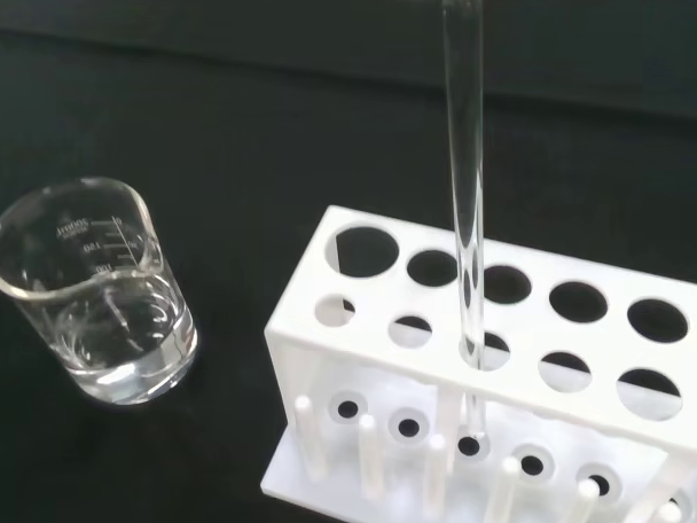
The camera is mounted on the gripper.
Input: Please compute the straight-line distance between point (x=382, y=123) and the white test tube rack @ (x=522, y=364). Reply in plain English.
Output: That's roughly 10.6 inches.
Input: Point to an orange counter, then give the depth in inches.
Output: I'd need a view that shows the orange counter, and this one doesn't.
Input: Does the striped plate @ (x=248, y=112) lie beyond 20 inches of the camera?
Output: I'd need a view that shows the striped plate, and this one doesn't.
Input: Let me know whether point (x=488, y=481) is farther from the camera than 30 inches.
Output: no
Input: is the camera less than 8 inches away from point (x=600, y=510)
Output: no
